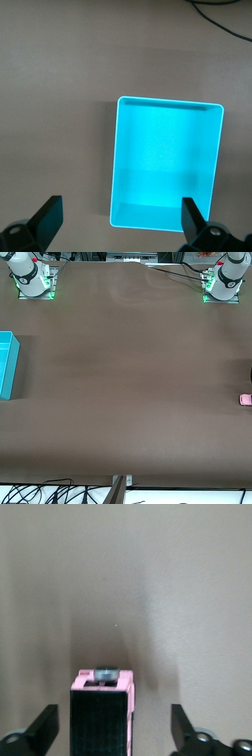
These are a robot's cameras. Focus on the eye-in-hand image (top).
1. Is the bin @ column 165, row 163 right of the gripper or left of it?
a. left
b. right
b
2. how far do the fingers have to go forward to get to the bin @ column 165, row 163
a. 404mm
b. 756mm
a
